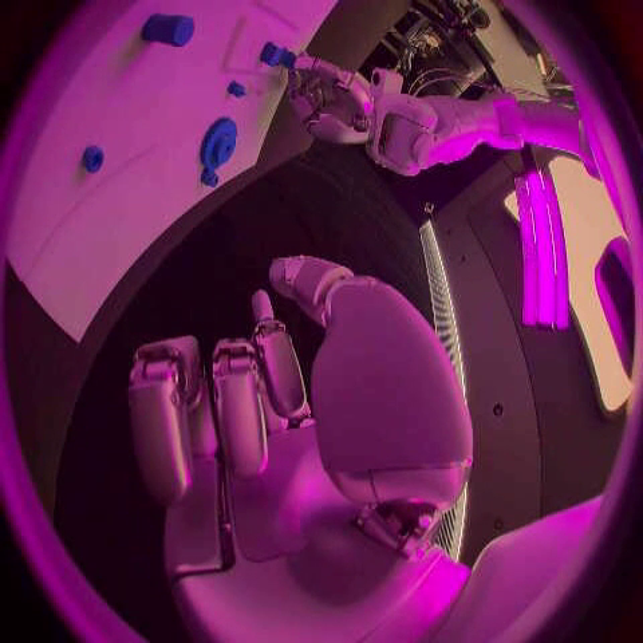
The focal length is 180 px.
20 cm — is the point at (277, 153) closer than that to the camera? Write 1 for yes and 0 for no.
0
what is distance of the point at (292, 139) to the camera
0.429 m
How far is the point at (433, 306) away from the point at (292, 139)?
1.824 m
